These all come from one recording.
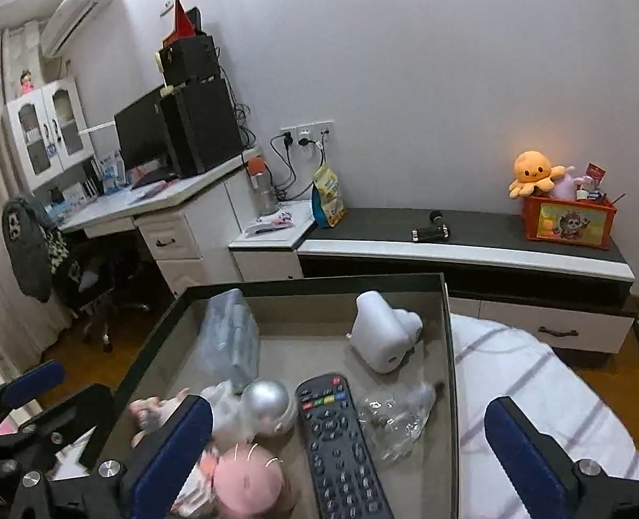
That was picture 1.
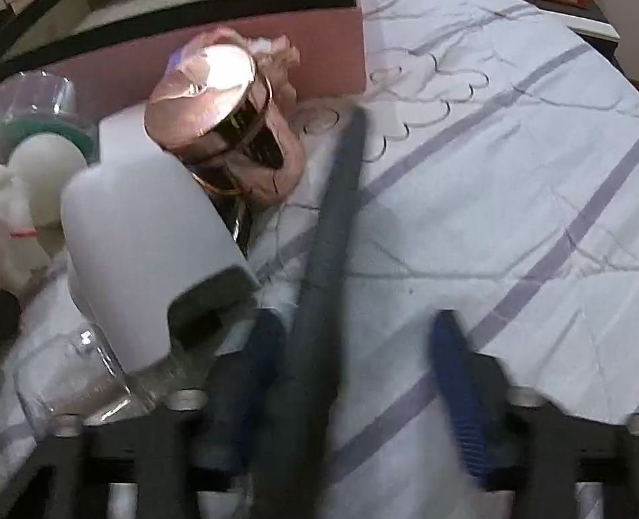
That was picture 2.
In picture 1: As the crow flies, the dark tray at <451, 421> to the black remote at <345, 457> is 8 cm.
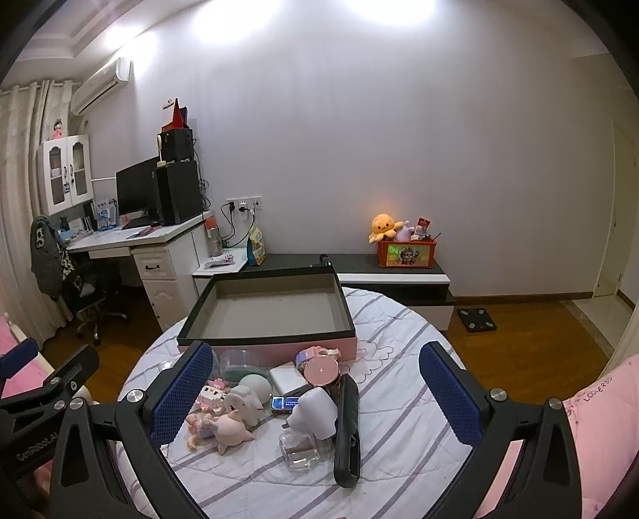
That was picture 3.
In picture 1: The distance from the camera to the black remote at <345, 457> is 19 cm.
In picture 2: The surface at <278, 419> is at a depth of 10 cm.
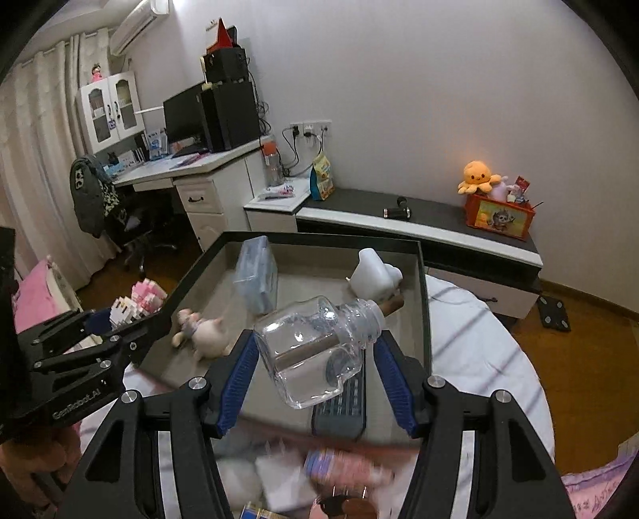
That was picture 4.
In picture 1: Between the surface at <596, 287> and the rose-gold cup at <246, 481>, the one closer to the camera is the rose-gold cup at <246, 481>.
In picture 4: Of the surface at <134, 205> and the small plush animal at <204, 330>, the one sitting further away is the surface at <134, 205>.
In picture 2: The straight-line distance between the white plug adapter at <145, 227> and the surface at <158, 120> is 5 cm.
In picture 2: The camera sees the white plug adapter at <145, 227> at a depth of 10 cm.
